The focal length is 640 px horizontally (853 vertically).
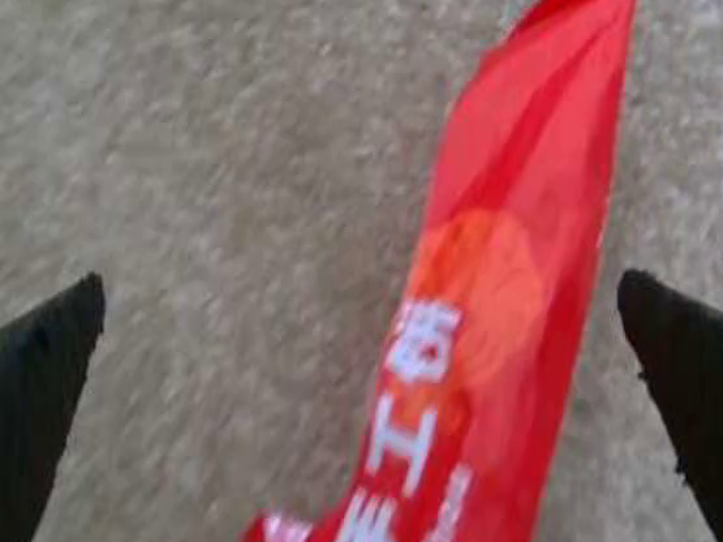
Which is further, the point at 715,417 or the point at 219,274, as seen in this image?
the point at 219,274

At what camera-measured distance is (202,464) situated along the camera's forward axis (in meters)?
0.14

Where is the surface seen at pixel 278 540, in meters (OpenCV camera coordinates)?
(-0.018, 0.043, 0.133)

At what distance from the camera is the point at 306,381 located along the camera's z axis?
0.492 ft

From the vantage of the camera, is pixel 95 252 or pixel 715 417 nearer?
pixel 715 417

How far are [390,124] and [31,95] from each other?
88 millimetres

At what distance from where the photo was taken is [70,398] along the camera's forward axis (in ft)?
0.35

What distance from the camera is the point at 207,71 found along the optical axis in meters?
0.16

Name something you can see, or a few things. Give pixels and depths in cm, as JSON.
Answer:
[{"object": "red wrapper", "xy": [468, 378], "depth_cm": 11.8}]

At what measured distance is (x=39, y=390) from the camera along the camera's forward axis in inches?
3.76

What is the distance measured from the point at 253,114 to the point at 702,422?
0.352 feet

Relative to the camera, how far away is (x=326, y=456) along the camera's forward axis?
148mm

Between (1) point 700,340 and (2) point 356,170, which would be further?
(2) point 356,170

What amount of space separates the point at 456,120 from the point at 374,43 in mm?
36

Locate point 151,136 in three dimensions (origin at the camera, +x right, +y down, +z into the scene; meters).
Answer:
(-0.051, -0.025, 0.151)

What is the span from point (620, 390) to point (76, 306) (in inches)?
5.07

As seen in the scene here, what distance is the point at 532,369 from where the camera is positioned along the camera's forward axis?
11.9 centimetres

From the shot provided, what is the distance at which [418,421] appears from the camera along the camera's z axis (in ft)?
0.39
